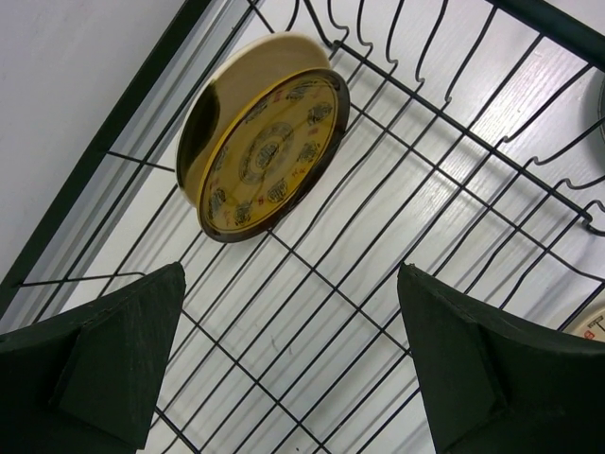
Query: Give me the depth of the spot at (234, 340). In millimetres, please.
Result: roughly 366 millimetres
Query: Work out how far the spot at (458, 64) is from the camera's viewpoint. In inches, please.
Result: roughly 12.5 inches
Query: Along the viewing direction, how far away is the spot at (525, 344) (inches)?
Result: roughly 2.6 inches
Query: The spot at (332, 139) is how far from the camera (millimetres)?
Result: roughly 324 millimetres
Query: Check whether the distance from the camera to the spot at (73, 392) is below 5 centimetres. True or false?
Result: false
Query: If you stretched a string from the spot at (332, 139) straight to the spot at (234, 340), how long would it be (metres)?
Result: roughly 0.215 metres
